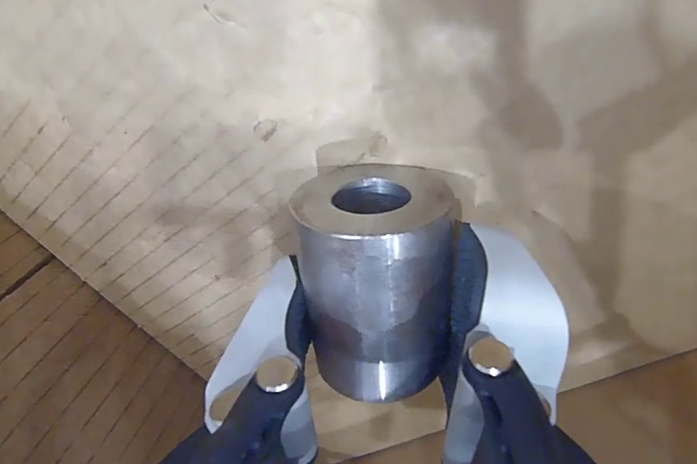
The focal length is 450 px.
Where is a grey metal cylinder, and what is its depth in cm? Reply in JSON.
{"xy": [372, 288], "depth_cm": 9.4}
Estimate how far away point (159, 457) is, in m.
0.15
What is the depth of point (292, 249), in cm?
13.6
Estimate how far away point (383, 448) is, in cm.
19.1
